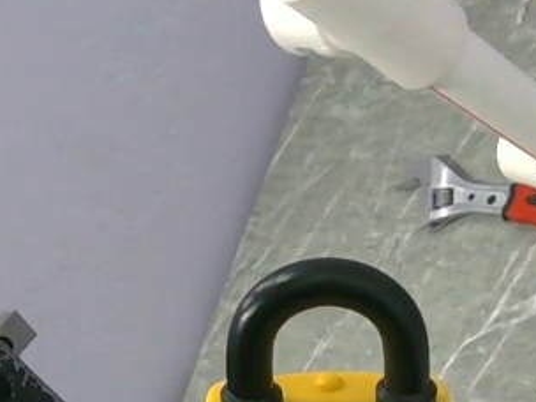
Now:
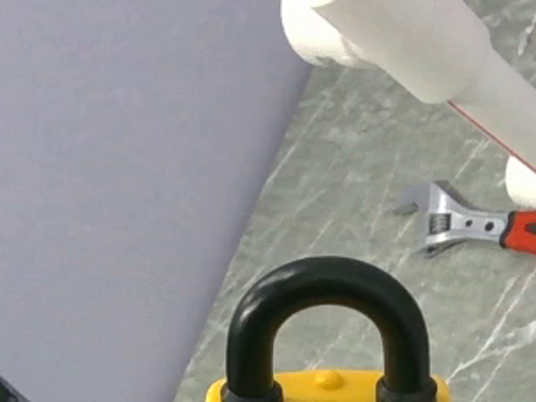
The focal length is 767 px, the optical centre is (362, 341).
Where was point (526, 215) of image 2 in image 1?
[526, 188]
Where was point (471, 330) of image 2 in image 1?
[476, 304]
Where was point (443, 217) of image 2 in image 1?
[445, 192]
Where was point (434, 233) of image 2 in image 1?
[437, 208]
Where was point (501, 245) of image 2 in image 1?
[504, 218]
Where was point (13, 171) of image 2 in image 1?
[20, 163]
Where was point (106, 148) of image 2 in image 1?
[111, 136]
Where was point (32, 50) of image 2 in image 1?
[33, 41]
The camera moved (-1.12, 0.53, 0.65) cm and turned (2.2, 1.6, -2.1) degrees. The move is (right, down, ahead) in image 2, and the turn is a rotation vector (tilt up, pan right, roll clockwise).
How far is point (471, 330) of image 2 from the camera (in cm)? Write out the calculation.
Match in image 1: (476, 304)
Lens distortion: small
With the camera's turn undone = (476, 304) rotated by (-2.2, -1.6, 2.1) degrees = (455, 337)
Disparity in x = 455 - 471 = -16 px
Pixels from centre = 455 - 362 = 93 px
Depth = (focal length * move right - pixels from centre * move ahead) / disparity = (767 * (-1.12) - 93 * 0.65) / (-16) = (-859.04 - 60.45) / (-16) = -919.49 / (-16) = 57.5 cm
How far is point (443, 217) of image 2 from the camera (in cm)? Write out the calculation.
Match in image 1: (445, 192)
Lens distortion: small
With the camera's turn undone = (445, 192) rotated by (-2.2, -1.6, 2.1) degrees = (428, 225)
Disparity in x = 428 - 443 = -15 px
Pixels from centre = 428 - 362 = 66 px
Depth = (focal length * move right - pixels from centre * move ahead) / disparity = (767 * (-1.12) - 66 * 0.65) / (-15) = (-859.04 - 42.9) / (-15) = -901.94 / (-15) = 60.1 cm
